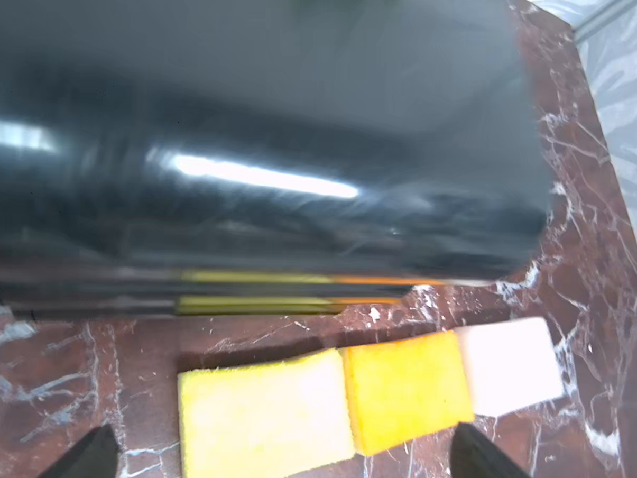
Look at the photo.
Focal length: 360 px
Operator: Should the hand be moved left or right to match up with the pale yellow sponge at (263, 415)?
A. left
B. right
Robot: A.
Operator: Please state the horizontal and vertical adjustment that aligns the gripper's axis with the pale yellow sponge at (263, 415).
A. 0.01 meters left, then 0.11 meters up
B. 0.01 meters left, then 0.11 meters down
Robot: B.
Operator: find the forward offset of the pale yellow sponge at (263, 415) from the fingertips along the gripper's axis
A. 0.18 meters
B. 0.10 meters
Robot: B.
